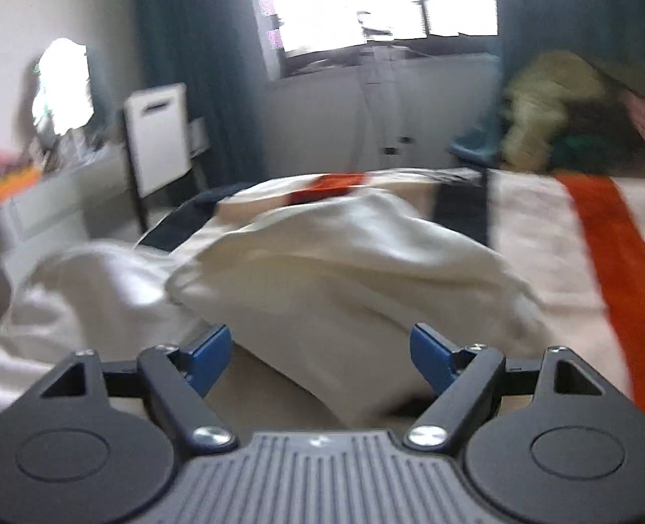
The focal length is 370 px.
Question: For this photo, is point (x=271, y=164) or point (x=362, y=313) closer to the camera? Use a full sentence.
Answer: Of point (x=271, y=164) and point (x=362, y=313), the camera is closer to point (x=362, y=313).

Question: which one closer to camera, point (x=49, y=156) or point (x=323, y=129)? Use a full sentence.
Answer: In this photo, of point (x=49, y=156) and point (x=323, y=129), the one closer to the camera is point (x=49, y=156).

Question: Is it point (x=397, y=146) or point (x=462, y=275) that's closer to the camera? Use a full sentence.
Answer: In the depth comparison of point (x=397, y=146) and point (x=462, y=275), the closer one is point (x=462, y=275).

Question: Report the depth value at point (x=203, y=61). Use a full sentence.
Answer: From where the picture was taken, point (x=203, y=61) is about 1.58 m away.

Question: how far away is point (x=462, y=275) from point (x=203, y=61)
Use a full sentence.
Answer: The 3D distance between point (x=203, y=61) and point (x=462, y=275) comes to 1.81 m.

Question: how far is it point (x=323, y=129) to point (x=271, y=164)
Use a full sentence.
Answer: The 3D distance between point (x=323, y=129) and point (x=271, y=164) comes to 0.34 m.

